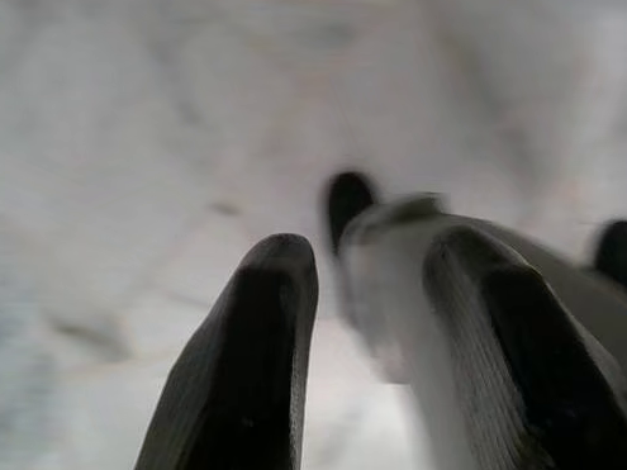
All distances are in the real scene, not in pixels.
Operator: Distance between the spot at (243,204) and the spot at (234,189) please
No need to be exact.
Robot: About 2 centimetres.
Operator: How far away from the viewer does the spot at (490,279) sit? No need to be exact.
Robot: That's 8 centimetres.
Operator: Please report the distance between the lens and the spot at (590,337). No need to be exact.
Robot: Approximately 7 centimetres.
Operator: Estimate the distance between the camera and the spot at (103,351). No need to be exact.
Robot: It's about 68 centimetres away.
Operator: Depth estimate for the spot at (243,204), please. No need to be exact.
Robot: Approximately 63 centimetres.
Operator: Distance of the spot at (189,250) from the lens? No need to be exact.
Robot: Looks like 64 centimetres.
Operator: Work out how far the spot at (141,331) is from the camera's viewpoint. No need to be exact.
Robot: Depth: 66 centimetres.
